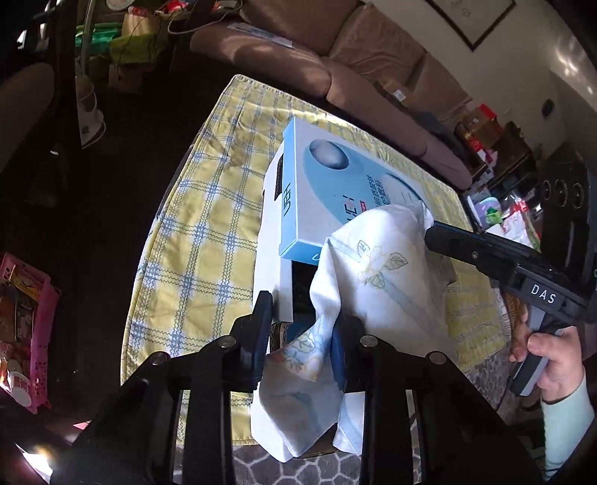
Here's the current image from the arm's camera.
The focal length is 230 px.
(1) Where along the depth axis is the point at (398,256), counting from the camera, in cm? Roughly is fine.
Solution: About 11 cm from the camera.
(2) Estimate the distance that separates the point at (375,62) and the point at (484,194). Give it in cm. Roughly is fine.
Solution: Straight line: 180 cm.
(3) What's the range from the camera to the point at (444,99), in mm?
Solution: Its depth is about 1210 mm.
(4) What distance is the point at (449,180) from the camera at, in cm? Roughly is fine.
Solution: It's roughly 123 cm from the lens.
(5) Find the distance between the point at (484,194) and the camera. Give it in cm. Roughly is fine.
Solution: It's 180 cm away.
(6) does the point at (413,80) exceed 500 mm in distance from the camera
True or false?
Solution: True
